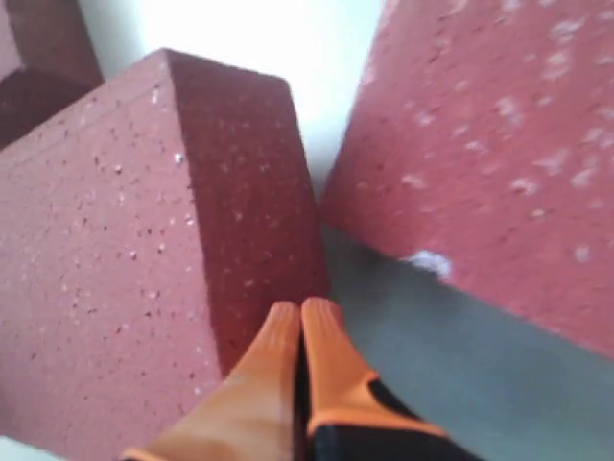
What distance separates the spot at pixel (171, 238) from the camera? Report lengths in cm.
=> 11.5 cm.
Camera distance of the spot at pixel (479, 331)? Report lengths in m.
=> 0.177 m.
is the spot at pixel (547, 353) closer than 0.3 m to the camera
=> Yes.
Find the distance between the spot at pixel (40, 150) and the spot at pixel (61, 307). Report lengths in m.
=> 0.048 m.
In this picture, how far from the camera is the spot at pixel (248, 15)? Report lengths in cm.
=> 21.8 cm.
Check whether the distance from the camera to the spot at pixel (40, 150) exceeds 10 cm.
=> Yes.
